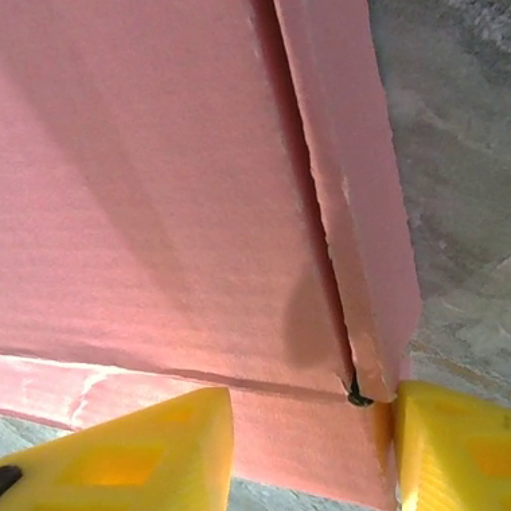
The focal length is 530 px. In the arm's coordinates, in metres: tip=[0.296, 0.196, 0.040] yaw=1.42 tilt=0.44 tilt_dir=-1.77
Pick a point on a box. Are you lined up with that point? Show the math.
Box: at (78, 129)
Where the gripper would land: (321, 395)
Gap right in the picture ≈ -0.049 m
Gap up in the picture ≈ 0.045 m
Picture right, in the arm's axes = (cos(yaw), sin(yaw)) = (cos(1.42), sin(1.42)) = (0.150, 0.989)
Picture up, in the arm's axes = (-sin(yaw), cos(yaw)) = (-0.989, 0.150)
Move = gap right × picture right + gap up × picture up = -0.049 × (0.150, 0.989) + 0.045 × (-0.989, 0.150) = (-0.052, -0.042) m
Target = tip + move = (0.296, 0.196) + (-0.052, -0.042) = (0.244, 0.154) m
Distance to move = √((-0.052)² + (-0.042)²) = 0.067 m
Lined up (within 0.02 m)? 0.067 ≥ 0.02, so no
